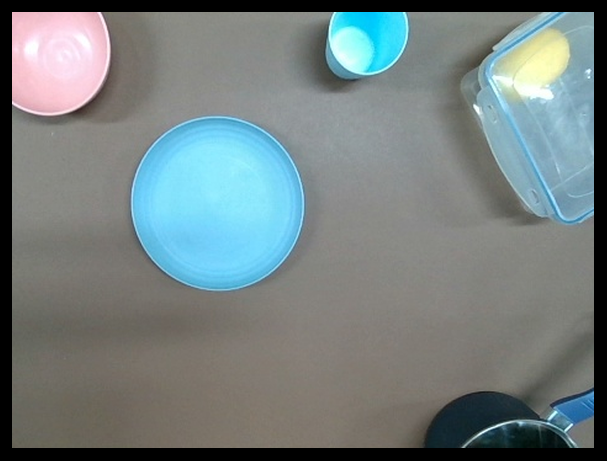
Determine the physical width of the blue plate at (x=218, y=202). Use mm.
Around 202 millimetres, I'd say.

